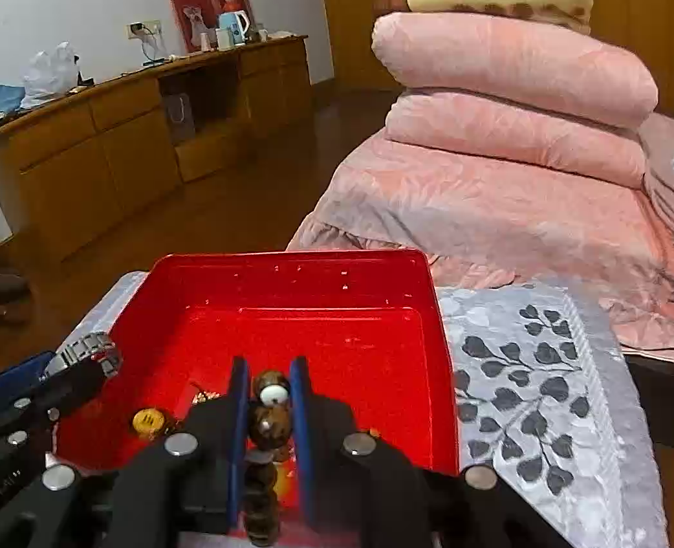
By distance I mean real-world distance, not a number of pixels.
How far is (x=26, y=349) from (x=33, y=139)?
76.4 cm

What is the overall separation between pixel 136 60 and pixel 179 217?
3.474 feet

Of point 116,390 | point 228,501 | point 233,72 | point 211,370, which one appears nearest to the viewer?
point 228,501

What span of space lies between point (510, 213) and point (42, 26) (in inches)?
81.08

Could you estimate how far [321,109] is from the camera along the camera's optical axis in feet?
9.770

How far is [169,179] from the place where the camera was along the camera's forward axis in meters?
1.723

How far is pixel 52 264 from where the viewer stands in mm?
1333

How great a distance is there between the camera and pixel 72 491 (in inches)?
2.14

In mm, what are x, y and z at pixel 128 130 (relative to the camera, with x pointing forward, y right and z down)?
(1445, -867, -622)

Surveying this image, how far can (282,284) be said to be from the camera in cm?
36.6

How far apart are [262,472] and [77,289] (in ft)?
4.845

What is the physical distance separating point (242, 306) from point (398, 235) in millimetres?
436

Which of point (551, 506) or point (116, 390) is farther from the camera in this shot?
point (116, 390)

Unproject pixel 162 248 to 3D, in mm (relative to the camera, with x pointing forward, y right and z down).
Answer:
(1415, -662, -98)

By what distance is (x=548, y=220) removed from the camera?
627 millimetres

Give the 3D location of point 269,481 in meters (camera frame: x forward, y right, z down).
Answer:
(0.103, -0.018, 0.060)

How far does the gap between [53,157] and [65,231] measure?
0.309m

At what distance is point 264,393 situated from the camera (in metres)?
0.111

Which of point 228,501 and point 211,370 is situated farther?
point 211,370

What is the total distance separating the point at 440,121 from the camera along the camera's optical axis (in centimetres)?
79.7

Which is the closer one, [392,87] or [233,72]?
[233,72]

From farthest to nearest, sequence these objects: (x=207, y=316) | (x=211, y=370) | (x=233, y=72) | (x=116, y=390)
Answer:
(x=233, y=72) → (x=207, y=316) → (x=211, y=370) → (x=116, y=390)

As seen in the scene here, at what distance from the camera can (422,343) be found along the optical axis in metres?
0.339
